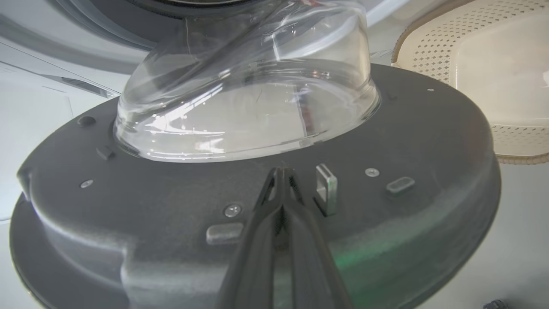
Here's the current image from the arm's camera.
How far is pixel (505, 122) located from pixel (451, 71)?
Options: 7.7 centimetres | 4.7 centimetres | 12.5 centimetres
=> 12.5 centimetres
How far is pixel (451, 71) from me, looking through this camera?
Options: 37.1 centimetres | 71.4 centimetres | 19.3 centimetres
=> 37.1 centimetres
Quick one: depth of pixel (433, 65)?
Options: 16.4 centimetres | 11.0 centimetres | 24.5 centimetres | 36.5 centimetres
=> 36.5 centimetres
Range to pixel (505, 122)?
Options: 50.8 centimetres | 80.8 centimetres | 31.9 centimetres
=> 31.9 centimetres
